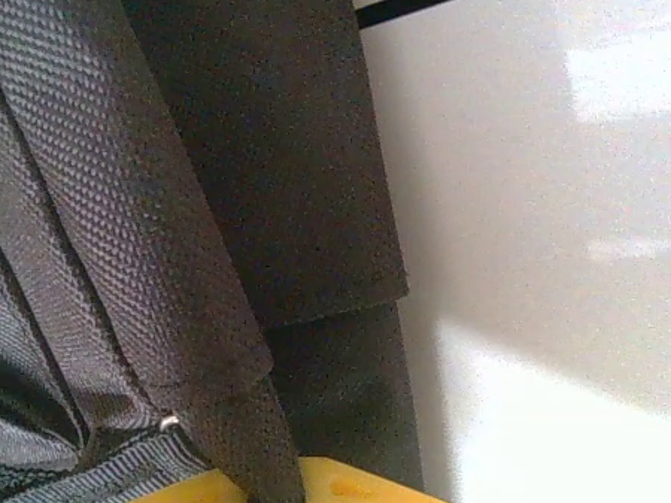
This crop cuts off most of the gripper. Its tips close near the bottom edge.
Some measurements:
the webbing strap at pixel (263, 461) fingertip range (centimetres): 2.0
